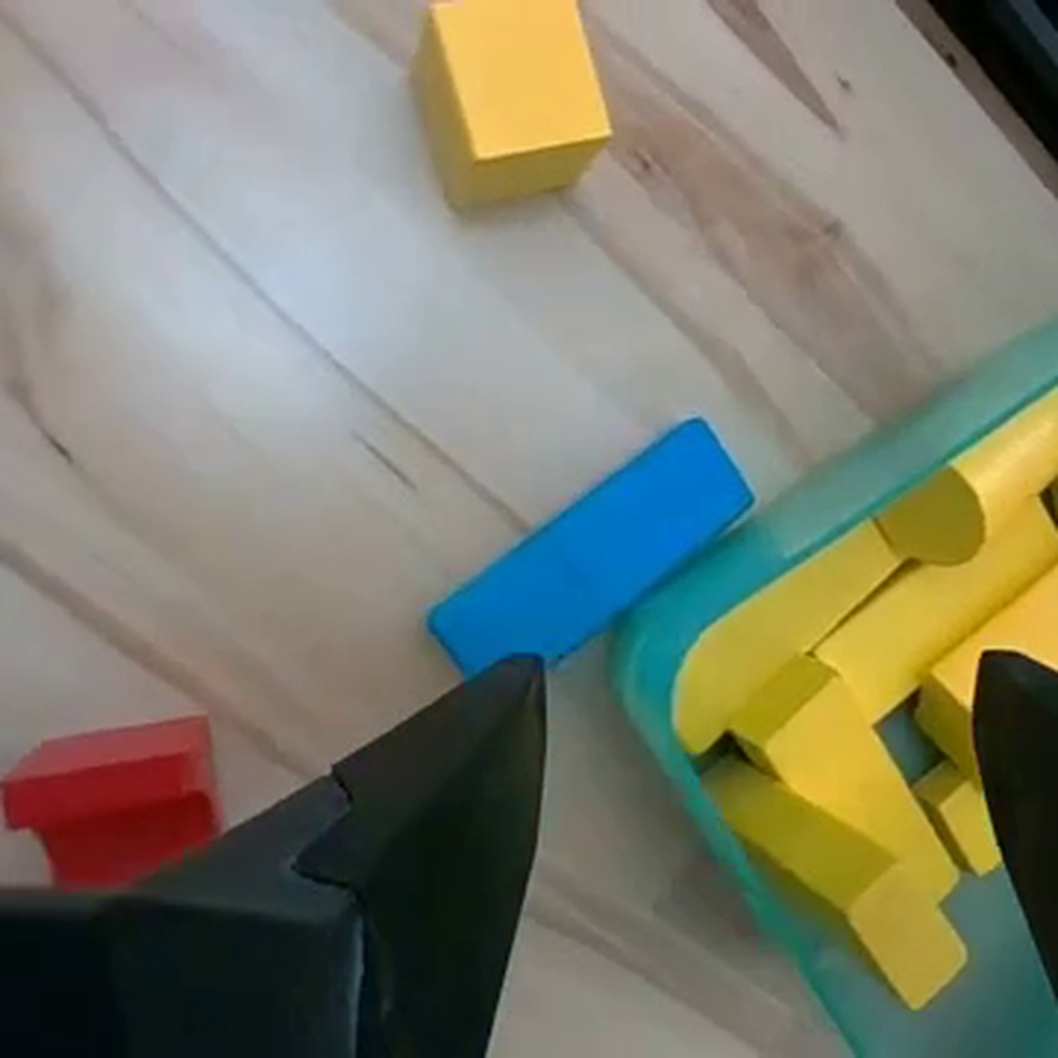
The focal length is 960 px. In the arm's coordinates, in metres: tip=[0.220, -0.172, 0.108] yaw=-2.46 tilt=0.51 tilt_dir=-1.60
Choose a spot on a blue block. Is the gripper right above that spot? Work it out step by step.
Blue block: at (539, 603)
Going straight down, the gripper lands at: (553, 625)
Offset right in the picture ≈ -0.003 m
Offset up in the picture ≈ 0.004 m
Picture right, in the arm's axes = (cos(yaw), sin(yaw)) = (cos(-2.46), sin(-2.46)) = (-0.777, -0.630)
Picture up, in the arm's axes = (-sin(yaw), cos(yaw)) = (0.630, -0.777)
Move = offset right · picture right + offset up · picture up = -0.003 · (-0.777, -0.630) + 0.004 · (0.630, -0.777) = (0.005, -0.001) m
Target = tip + move = (0.220, -0.172) + (0.005, -0.001) = (0.225, -0.173) m
Distance to move = √(0.005² + (-0.001)²) = 0.005 m
Lined up (within 0.02 m)? 0.005 < 0.02, so yes
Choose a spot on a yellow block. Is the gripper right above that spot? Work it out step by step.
Yellow block: at (941, 518)
Going straight down, the gripper lands at: (553, 625)
Offset right in the picture ≈ 0.084 m
Offset up in the picture ≈ 0.024 m
Picture right, in the arm's axes = (cos(yaw), sin(yaw)) = (cos(-2.46), sin(-2.46)) = (-0.777, -0.630)
Picture up, in the arm's axes = (-sin(yaw), cos(yaw)) = (0.630, -0.777)
Move = offset right · picture right + offset up · picture up = 0.084 · (-0.777, -0.630) + 0.024 · (0.630, -0.777) = (-0.050, -0.072) m
Target = tip + move = (0.220, -0.172) + (-0.050, -0.072) = (0.170, -0.244) m
Distance to move = √((-0.050)² + (-0.072)²) = 0.088 m
Lined up (within 0.02 m)? 0.088 ≥ 0.02, so no
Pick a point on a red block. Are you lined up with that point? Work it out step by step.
Red block: at (113, 789)
Going straight down, the gripper lands at: (553, 625)
Offset right in the picture ≈ -0.081 m
Offset up in the picture ≈ -0.027 m
Picture right, in the arm's axes = (cos(yaw), sin(yaw)) = (cos(-2.46), sin(-2.46)) = (-0.777, -0.630)
Picture up, in the arm's axes = (-sin(yaw), cos(yaw)) = (0.630, -0.777)
Move = offset right · picture right + offset up · picture up = -0.081 · (-0.777, -0.630) + (-0.027) · (0.630, -0.777) = (0.046, 0.072) m
Target = tip + move = (0.220, -0.172) + (0.046, 0.072) = (0.266, -0.100) m
Distance to move = √(0.046² + 0.072²) = 0.085 m
Lined up (within 0.02 m)? 0.085 ≥ 0.02, so no
